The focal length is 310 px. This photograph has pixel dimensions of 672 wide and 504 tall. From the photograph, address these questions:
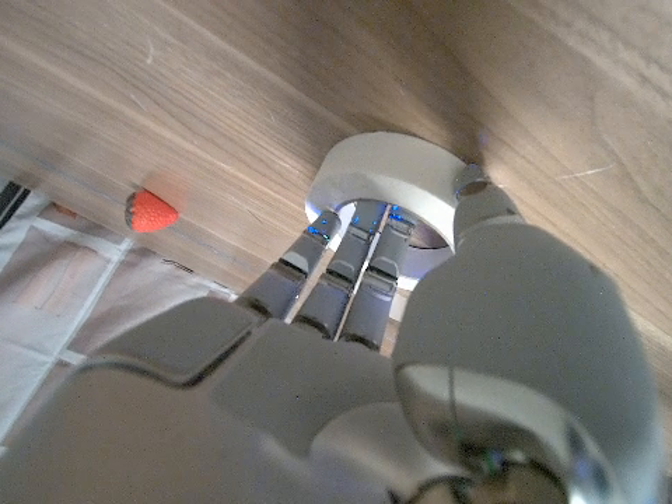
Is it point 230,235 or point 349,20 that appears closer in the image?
point 349,20

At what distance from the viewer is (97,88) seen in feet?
0.47

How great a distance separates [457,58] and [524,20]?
0.01 metres

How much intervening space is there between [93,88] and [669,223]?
212 mm

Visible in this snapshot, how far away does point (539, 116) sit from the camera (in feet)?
0.24

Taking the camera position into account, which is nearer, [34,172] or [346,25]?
[346,25]

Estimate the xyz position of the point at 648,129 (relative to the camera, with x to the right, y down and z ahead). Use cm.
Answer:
(7.3, -2.6, 6.5)

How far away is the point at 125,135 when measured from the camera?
0.16 metres

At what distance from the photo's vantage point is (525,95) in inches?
2.83

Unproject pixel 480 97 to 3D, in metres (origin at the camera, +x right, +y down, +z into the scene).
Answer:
(0.037, -0.036, 0.077)

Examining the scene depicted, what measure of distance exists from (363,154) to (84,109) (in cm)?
14.3

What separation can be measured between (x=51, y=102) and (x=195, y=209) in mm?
74

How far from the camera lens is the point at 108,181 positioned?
214 millimetres

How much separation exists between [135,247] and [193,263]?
73mm

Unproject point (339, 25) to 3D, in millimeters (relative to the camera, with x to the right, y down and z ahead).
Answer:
(1, -52, 80)

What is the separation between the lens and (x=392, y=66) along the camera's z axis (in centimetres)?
8.1

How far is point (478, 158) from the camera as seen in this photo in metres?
0.09

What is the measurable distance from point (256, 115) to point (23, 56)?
0.11 m

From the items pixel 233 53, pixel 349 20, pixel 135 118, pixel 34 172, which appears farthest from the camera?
pixel 34 172

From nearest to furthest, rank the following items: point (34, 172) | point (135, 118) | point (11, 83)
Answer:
point (135, 118), point (11, 83), point (34, 172)

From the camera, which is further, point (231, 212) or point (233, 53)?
point (231, 212)

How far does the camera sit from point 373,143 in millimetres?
98

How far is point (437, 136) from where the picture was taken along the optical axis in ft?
0.30
